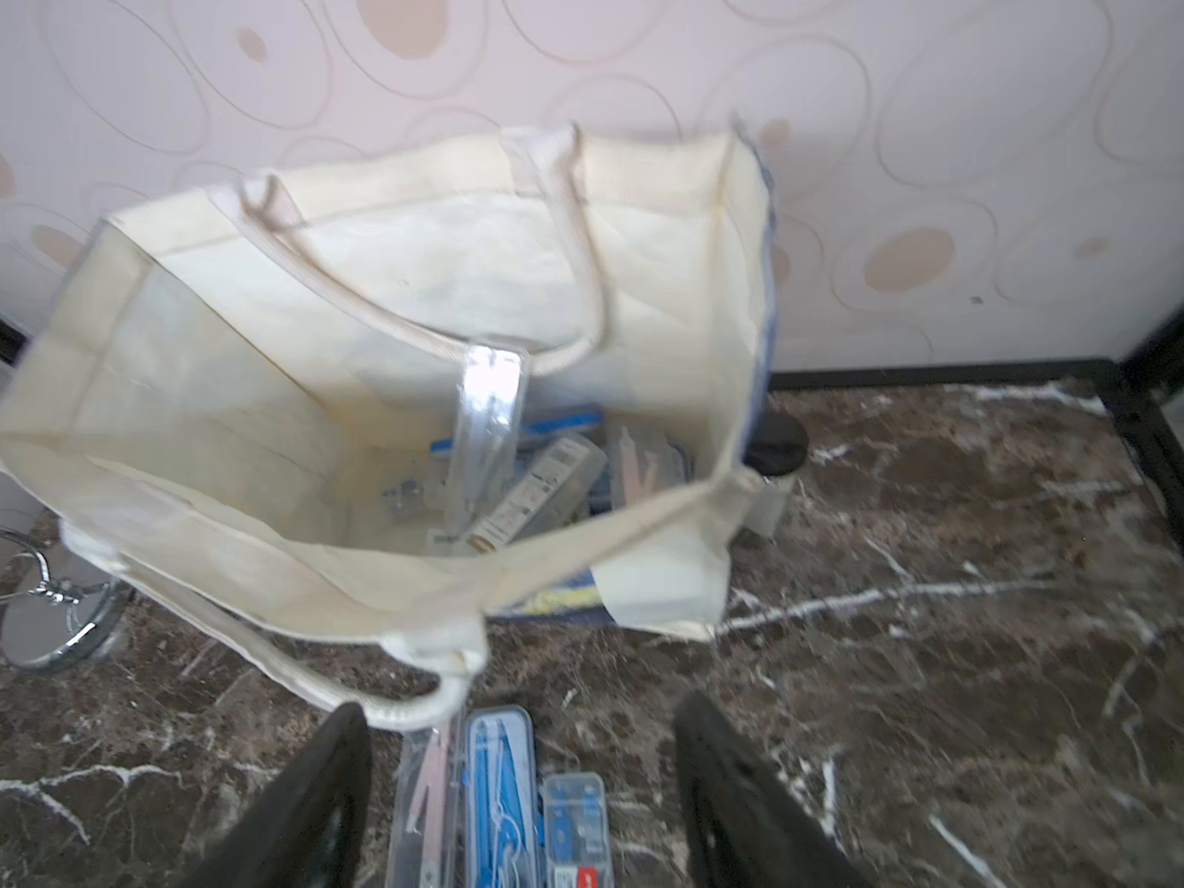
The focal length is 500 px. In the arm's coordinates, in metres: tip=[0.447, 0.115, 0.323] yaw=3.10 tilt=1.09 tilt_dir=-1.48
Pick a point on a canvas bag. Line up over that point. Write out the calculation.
Canvas bag: at (234, 386)
Where the gripper would land: (630, 791)
Gap right in the picture ≈ -0.241 m
Gap up in the picture ≈ 0.218 m
Picture right, in the arm's axes = (cos(yaw), sin(yaw)) = (cos(3.10), sin(3.10)) = (-0.999, 0.042)
Picture up, in the arm's axes = (-sin(yaw), cos(yaw)) = (-0.042, -0.999)
Move = gap right * picture right + gap up * picture up = -0.241 * (-0.999, 0.042) + 0.218 * (-0.042, -0.999) = (0.232, -0.228) m
Target = tip + move = (0.447, 0.115) + (0.232, -0.228) = (0.679, -0.113) m
Distance to move = sqrt(0.232^2 + (-0.228)^2) = 0.325 m
Lined up already (within 0.02 m)? 0.325 >= 0.02, so no
